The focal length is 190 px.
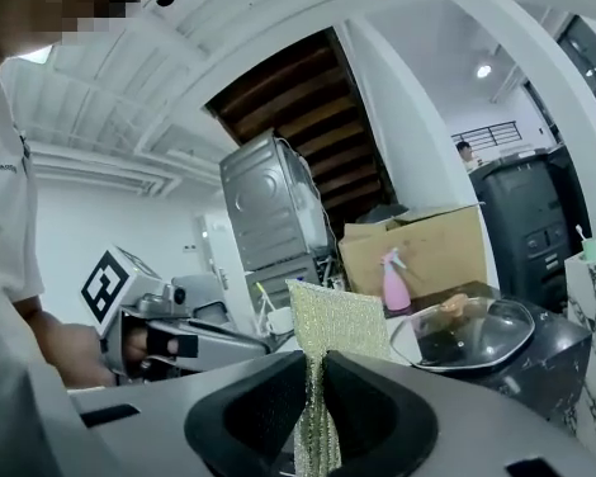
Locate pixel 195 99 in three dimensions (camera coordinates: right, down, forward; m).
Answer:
(-0.880, -1.172, 1.372)

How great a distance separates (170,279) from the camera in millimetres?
2044

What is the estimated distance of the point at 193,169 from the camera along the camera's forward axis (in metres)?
2.172

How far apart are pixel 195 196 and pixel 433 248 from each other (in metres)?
3.118

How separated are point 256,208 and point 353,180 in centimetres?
153.7

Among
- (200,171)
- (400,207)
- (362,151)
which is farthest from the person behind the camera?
(200,171)

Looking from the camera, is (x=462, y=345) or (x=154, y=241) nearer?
(x=462, y=345)

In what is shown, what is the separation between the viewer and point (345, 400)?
7.5cm

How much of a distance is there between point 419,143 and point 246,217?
1159 millimetres

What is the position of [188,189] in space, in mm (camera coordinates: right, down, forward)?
(-1660, -749, 2731)

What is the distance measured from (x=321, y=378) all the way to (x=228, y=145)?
2.382 m

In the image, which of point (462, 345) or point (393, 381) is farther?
point (462, 345)

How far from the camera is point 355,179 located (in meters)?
2.275

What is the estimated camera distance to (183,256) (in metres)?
2.325

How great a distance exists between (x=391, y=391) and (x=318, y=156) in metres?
2.305

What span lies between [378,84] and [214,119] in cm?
146.8

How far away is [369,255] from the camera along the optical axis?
66.9 centimetres

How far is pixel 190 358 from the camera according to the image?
0.417ft

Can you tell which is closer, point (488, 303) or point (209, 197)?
point (488, 303)

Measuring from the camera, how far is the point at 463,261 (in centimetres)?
53.1

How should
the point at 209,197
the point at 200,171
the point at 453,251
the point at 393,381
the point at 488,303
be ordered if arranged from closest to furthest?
the point at 393,381 < the point at 488,303 < the point at 453,251 < the point at 200,171 < the point at 209,197

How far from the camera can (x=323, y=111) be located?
1.714m

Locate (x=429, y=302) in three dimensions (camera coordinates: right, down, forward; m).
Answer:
(0.432, 0.209, 0.523)
